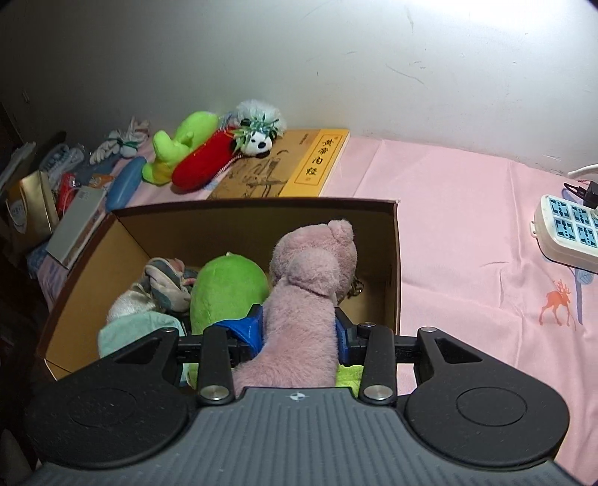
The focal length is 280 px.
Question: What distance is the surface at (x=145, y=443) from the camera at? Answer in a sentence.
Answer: The surface at (x=145, y=443) has a depth from the camera of 3.6 centimetres.

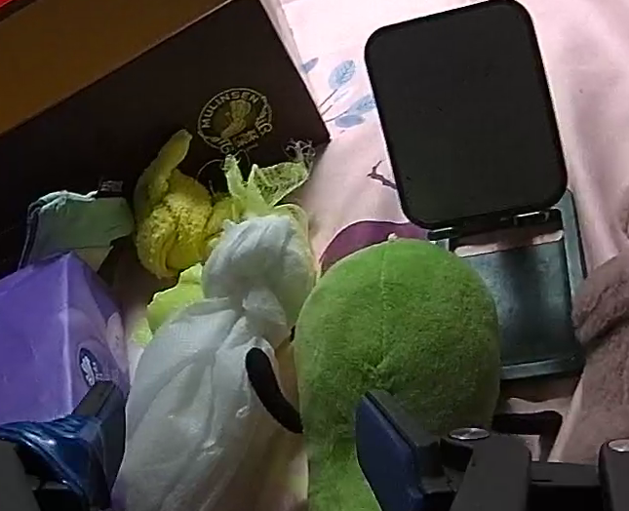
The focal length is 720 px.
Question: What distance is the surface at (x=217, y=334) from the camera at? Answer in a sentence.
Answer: The surface at (x=217, y=334) has a depth from the camera of 29.8 centimetres.

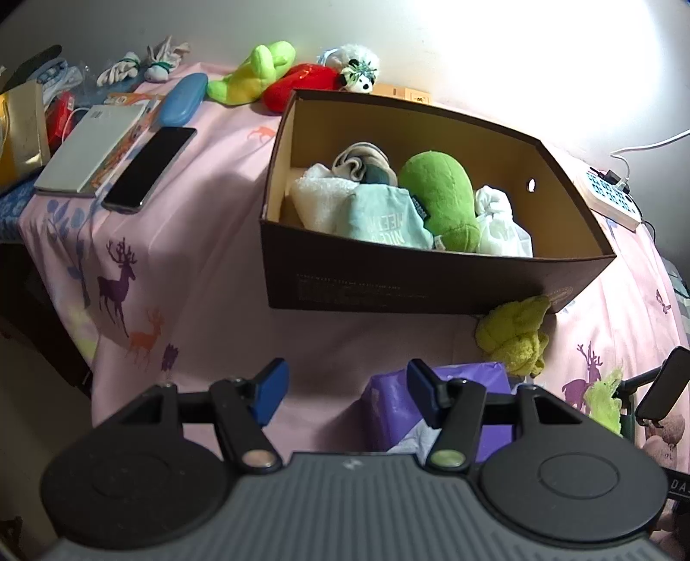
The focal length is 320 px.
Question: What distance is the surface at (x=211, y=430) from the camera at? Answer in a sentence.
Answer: The surface at (x=211, y=430) has a depth from the camera of 20.4 centimetres.

